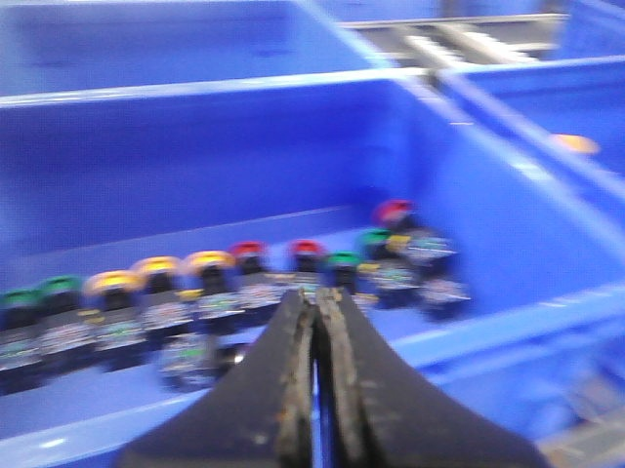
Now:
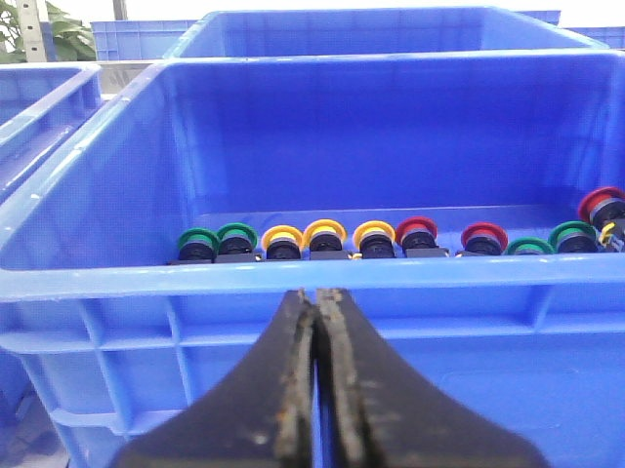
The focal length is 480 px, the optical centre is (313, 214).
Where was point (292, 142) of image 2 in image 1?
[109, 178]
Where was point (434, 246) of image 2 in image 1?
[263, 269]
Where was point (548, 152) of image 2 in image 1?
[350, 160]
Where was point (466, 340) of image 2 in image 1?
hidden
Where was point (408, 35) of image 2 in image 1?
[218, 28]
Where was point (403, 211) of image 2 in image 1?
[233, 224]
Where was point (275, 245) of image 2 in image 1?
[108, 294]
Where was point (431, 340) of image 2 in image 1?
hidden
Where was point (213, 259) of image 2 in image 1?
[44, 323]
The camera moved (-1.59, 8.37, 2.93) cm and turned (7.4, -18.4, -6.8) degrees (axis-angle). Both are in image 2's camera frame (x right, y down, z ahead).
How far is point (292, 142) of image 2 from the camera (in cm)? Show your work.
In image 1: (109, 178)
Lens distortion: small
Without the rotation = (109, 178) rotated by (-7.4, 18.4, 6.8) degrees = (276, 228)
Shift in y = 228 - 142 = 86 px
Pixels from centre = 228 - 214 = 14 px
Depth = (focal length * move down - pixels from centre * move ahead) / shift = (480 * 8.37 - 14 * 2.93) / 86 = (4017.6 - 41.02) / 86 = 3976.58 / 86 = 46.2 cm
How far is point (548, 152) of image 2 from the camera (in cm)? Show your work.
In image 1: (350, 160)
Lens distortion: small
Without the rotation = (350, 160) rotated by (-7.4, 18.4, 6.8) degrees = (517, 236)
Shift in y = 236 - 152 = 84 px
Pixels from centre = 236 - 214 = 22 px
Depth = (focal length * move down - pixels from centre * move ahead) / shift = (480 * 8.37 - 22 * 2.93) / 84 = (4017.6 - 64.46) / 84 = 3953.14 / 84 = 47.1 cm
